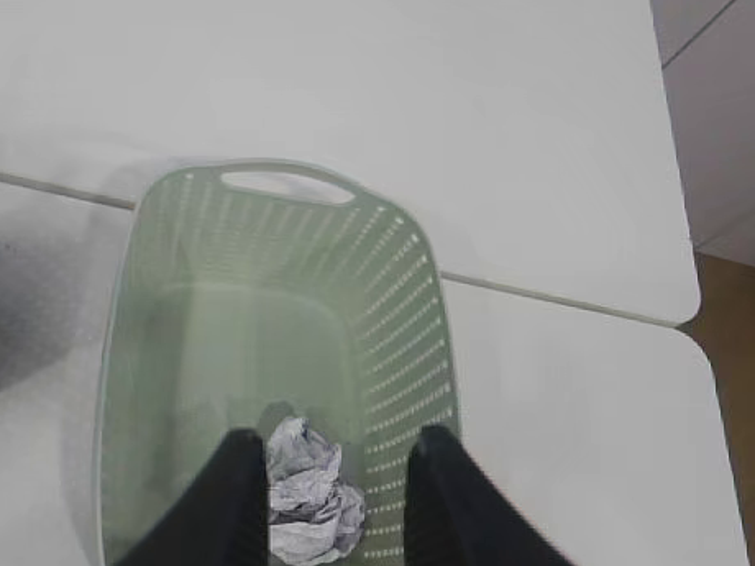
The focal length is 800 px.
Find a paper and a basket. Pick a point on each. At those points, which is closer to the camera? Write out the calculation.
Paper: pixel (314, 496), depth ~ 36.2 cm
Basket: pixel (141, 328), depth ~ 42.3 cm
Depths: 36.2 < 42.3
Answer: paper
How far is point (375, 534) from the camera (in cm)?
40.7
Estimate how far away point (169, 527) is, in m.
0.088
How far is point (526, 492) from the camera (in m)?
0.466
